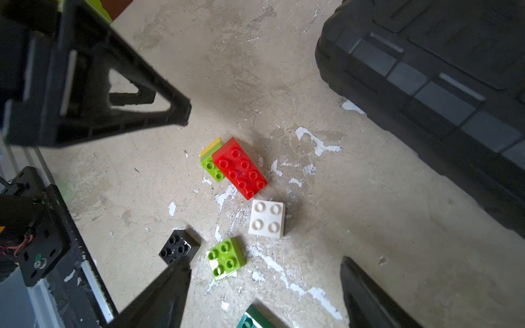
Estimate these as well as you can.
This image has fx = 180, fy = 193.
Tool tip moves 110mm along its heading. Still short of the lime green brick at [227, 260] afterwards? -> No.
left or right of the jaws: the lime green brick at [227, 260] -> Left.
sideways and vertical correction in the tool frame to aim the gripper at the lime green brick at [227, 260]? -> Left 37mm; down 83mm.
